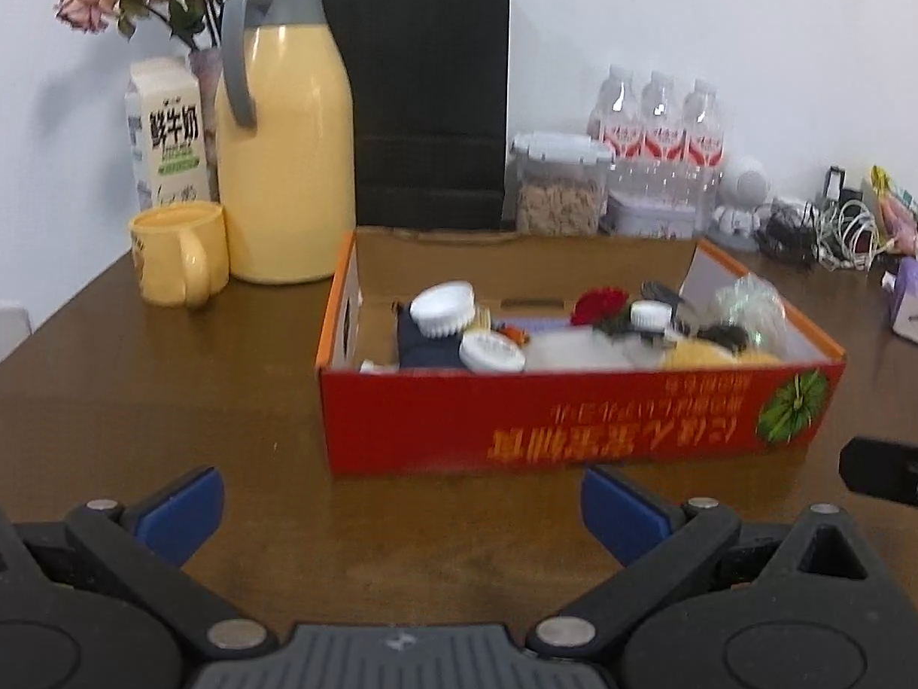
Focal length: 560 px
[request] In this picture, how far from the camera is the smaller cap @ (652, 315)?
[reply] Roughly 35.9 centimetres from the viewpoint.
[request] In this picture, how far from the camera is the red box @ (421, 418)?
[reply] Roughly 28.1 centimetres from the viewpoint.
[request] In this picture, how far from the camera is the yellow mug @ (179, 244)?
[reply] Roughly 46.7 centimetres from the viewpoint.
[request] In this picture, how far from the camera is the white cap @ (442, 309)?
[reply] Roughly 34.7 centimetres from the viewpoint.
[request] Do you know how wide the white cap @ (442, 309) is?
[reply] Maybe 4.0 centimetres.
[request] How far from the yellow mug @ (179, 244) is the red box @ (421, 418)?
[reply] Close to 30.5 centimetres.
